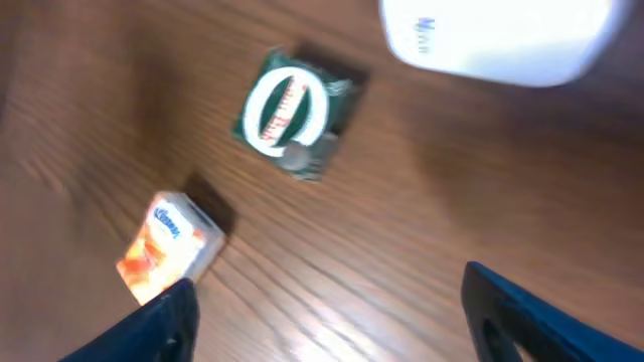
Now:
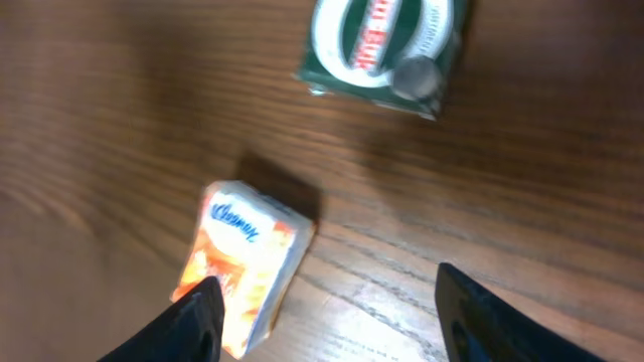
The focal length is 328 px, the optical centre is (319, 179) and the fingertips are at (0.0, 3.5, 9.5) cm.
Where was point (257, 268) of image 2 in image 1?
[175, 259]
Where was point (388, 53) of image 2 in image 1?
[285, 135]
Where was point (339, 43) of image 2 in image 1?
[258, 120]
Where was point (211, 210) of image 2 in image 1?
[155, 211]
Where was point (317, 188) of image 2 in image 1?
[234, 211]
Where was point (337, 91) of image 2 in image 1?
[253, 150]
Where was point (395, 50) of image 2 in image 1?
[290, 133]
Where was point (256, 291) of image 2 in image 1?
[171, 274]
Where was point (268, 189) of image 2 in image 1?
[202, 202]
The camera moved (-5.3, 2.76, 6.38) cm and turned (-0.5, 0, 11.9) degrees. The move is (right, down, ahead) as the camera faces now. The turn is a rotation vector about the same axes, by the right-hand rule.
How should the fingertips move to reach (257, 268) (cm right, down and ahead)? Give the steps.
Same point in image 1: (175, 259)
Lens distortion: small
Corrected for the turn = (175, 259) rotated by (0.5, 0, -11.9) degrees = (195, 284)
Shift in x = 195 − 257 = -62 px
Pixels from centre = 195 − 319 = -124 px
Depth = (focal length × move right − pixels from centre × move ahead) ÷ shift = (328 × (-5.3) − (-124) × 6.38) ÷ (-62) = (-1738.4 − (-791.12)) ÷ (-62) = -947.28 ÷ (-62) = 15.3 cm
Right of the camera = (x − centre x) × depth ÷ focal length = (257 − 319) × 15.3 ÷ 328 = -2.9 cm
Down from the camera = (y − centre y) × depth ÷ focal length = (268 − 179) × 15.3 ÷ 328 = 4.2 cm
From the fingertips = (right, down, depth) − fingertips = (-2.9, 4.2, 15.3) − (0.0, 3.5, 9.5) = (-2.9, 0.7, 5.8) cm
Would closing now pinch that exact spot? no
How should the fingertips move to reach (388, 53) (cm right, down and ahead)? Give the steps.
Same point in image 1: (285, 135)
Lens distortion: small
Corrected for the turn = (285, 135) rotated by (0.5, 0, -11.9) degrees = (276, 140)
Shift in x = 276 − 388 = -112 px
Pixels from centre = 276 − 319 = -43 px
Depth = (focal length × move right − pixels from centre × move ahead) ÷ shift = (328 × (-5.3) − (-43) × 6.38) ÷ (-112) = (-1738.4 − (-274.34)) ÷ (-112) = -1464.06 ÷ (-112) = 13.1 cm
Right of the camera = (x − centre x) × depth ÷ focal length = (388 − 319) × 13.1 ÷ 328 = 2.8 cm
Down from the camera = (y − centre y) × depth ÷ focal length = (53 − 179) × 13.1 ÷ 328 = -5.0 cm
From the fingertips = (right, down, depth) − fingertips = (2.8, -5.0, 13.1) − (0.0, 3.5, 9.5) = (2.8, -8.5, 3.6) cm
Would closing now pinch that exact spot? no
